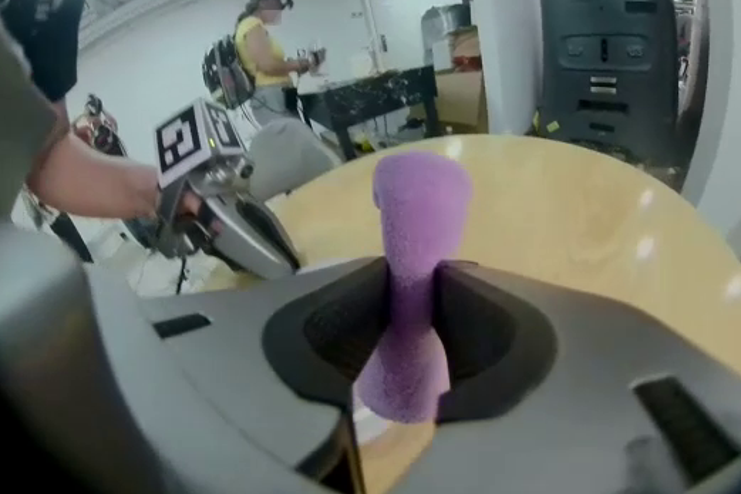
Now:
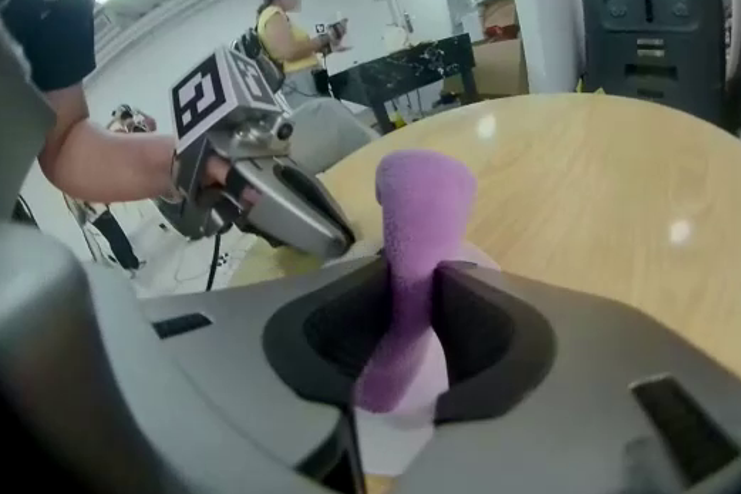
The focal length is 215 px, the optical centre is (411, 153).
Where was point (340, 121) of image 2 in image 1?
[305, 145]
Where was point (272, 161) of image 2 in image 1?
[235, 197]
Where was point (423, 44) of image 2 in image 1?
[389, 73]
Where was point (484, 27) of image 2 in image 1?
[452, 56]
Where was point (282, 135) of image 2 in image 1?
[244, 175]
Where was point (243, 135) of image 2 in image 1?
[213, 175]
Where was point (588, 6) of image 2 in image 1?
[547, 44]
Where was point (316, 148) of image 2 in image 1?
[279, 171]
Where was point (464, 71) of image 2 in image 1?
[426, 101]
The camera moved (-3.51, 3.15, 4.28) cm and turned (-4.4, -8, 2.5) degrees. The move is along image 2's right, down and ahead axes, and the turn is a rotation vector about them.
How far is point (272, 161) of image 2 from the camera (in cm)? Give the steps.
In image 1: (235, 197)
Lens distortion: too large to triangulate
Estimated depth ≈ 16.5 cm
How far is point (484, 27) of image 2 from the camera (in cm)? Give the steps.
In image 1: (452, 56)
Lens distortion: too large to triangulate
Estimated depth ≈ 130.1 cm
